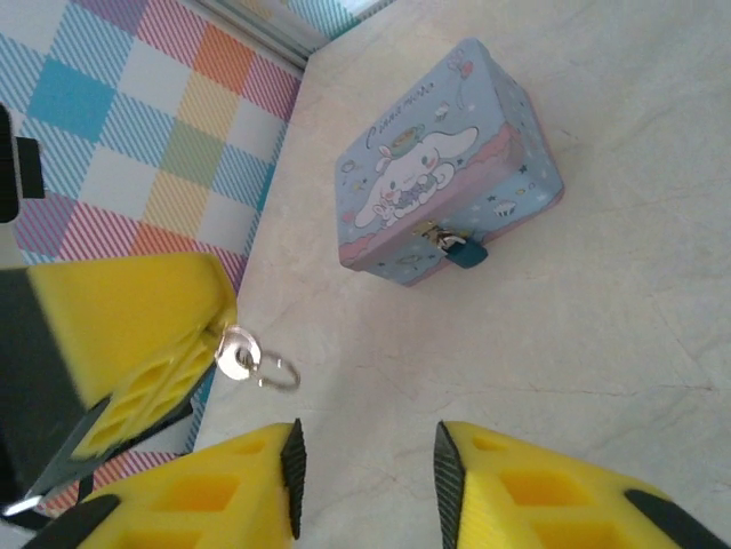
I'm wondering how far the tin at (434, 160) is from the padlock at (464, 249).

2.9 inches.

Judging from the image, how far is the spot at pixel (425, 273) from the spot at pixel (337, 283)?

5.6 inches.

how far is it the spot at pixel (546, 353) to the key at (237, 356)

9.6 inches.

